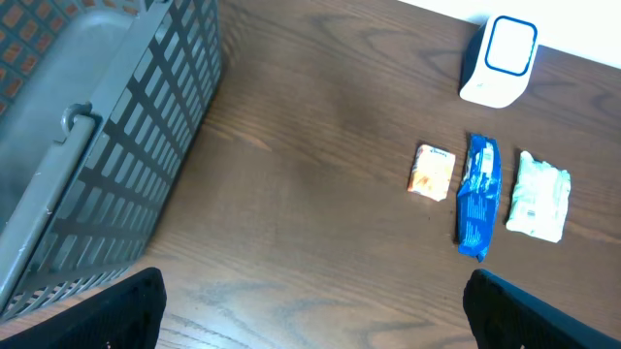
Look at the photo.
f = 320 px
**Question:** From the spot at (342, 302), how far is the spot at (301, 52)? Give it in centimeters.
**Answer:** ~39.9 cm.

**Question:** Could you estimate how far the spot at (342, 302) is from the camera? Give it in centimeters.
**Answer:** ~43.4 cm.

**Question:** Out of the spot at (186, 69) and the spot at (301, 52), which one is the farther away?
**Answer:** The spot at (301, 52).

